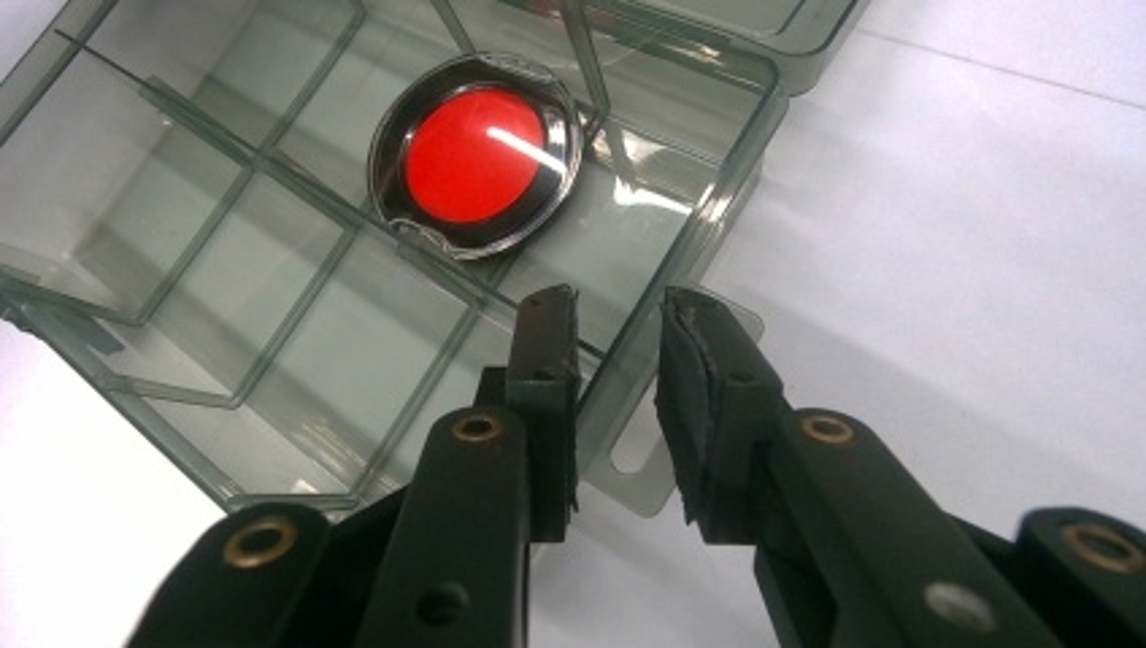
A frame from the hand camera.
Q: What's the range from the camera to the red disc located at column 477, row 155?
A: I'd say 15.8 centimeters.
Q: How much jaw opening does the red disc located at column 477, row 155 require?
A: 4.0 centimeters, roughly.
